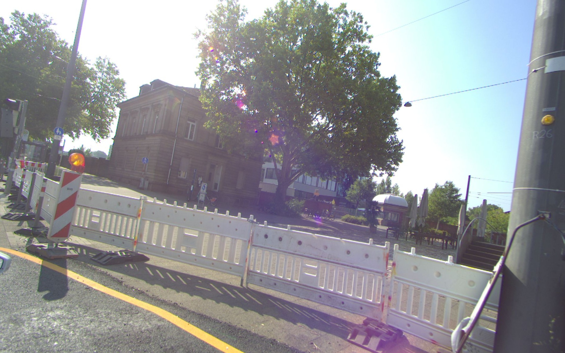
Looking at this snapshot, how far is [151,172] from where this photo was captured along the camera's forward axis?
92.0 feet

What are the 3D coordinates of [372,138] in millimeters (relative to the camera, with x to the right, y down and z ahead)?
(9316, -4663, 30329)

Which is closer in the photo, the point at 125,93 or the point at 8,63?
the point at 8,63

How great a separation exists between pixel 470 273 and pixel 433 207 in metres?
37.9

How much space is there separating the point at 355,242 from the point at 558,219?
11.5 m

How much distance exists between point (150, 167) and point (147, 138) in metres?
3.67

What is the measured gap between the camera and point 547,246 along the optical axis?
2.24m

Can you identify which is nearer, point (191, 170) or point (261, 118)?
point (261, 118)

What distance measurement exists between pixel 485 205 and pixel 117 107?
4719cm

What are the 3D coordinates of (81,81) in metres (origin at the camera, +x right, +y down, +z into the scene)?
(-26.29, -12.77, 37.64)

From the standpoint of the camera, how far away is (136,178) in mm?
30549

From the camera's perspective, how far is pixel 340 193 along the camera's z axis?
73.8 metres

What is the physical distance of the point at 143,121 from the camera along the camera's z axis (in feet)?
107

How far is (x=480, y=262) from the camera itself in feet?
31.4

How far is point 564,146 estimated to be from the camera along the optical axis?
2275 millimetres

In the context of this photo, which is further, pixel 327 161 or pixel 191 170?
pixel 327 161

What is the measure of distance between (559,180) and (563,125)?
0.43 m

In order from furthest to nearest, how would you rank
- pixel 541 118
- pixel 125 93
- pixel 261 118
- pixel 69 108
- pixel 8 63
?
pixel 125 93, pixel 69 108, pixel 8 63, pixel 261 118, pixel 541 118

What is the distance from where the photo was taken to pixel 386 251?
11588 millimetres

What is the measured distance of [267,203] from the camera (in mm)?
31526

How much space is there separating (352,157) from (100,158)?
119 feet

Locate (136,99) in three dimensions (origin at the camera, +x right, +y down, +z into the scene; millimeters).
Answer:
(-17056, -9491, 33601)

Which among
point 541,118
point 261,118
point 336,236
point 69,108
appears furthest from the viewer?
point 69,108
